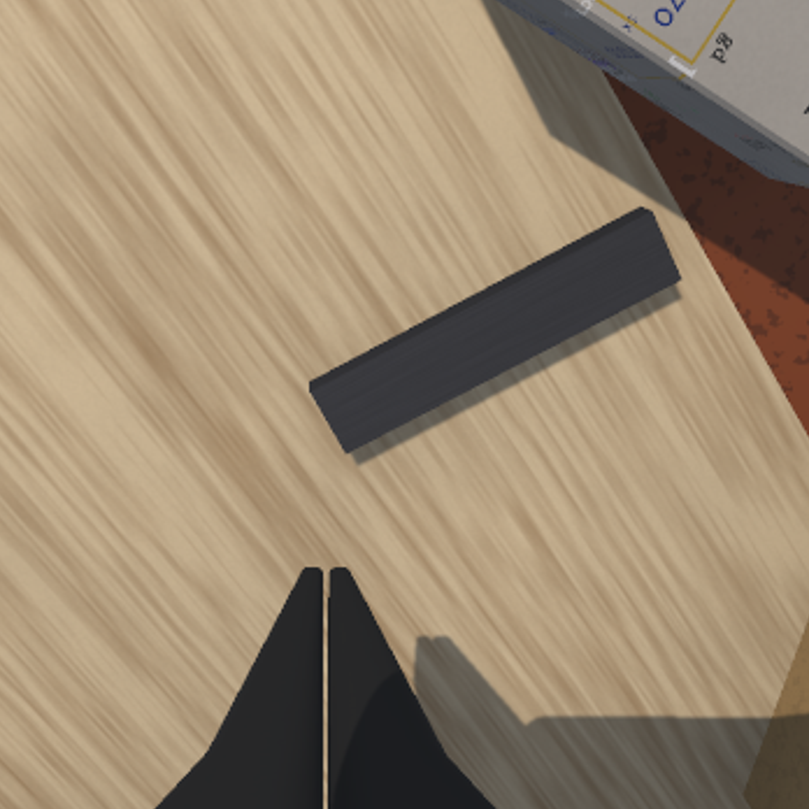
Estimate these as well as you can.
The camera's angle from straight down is 21 deg.
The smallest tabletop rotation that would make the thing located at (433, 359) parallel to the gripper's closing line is 30 deg.
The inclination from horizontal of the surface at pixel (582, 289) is 0 deg.
